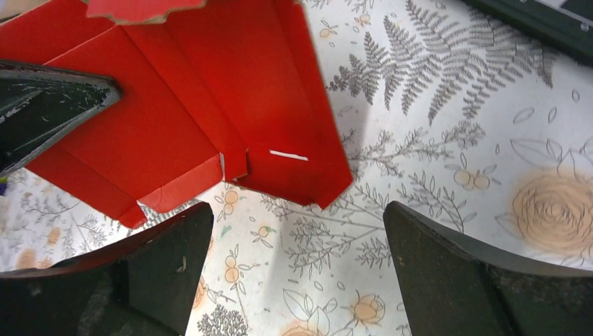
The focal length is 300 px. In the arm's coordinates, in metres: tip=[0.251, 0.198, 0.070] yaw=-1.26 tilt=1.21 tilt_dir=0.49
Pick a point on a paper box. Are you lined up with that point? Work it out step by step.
Paper box: at (221, 115)
Spot straight below the gripper: (339, 223)
Gap right in the picture: about -0.073 m
Gap up in the picture: about 0.079 m
Picture right, in the arm's axes = (cos(yaw), sin(yaw)) = (cos(-1.26), sin(-1.26)) = (0.306, -0.952)
Picture up, in the arm's axes = (-sin(yaw), cos(yaw)) = (0.952, 0.306)
Move = gap right * picture right + gap up * picture up = -0.073 * (0.306, -0.952) + 0.079 * (0.952, 0.306) = (0.053, 0.094) m
Goal = tip + move = (0.251, 0.198) + (0.053, 0.094) = (0.304, 0.292) m
Distance to move = sqrt(0.053^2 + 0.094^2) = 0.108 m
Lined up (within 0.02 m)? 0.108 >= 0.02, so no
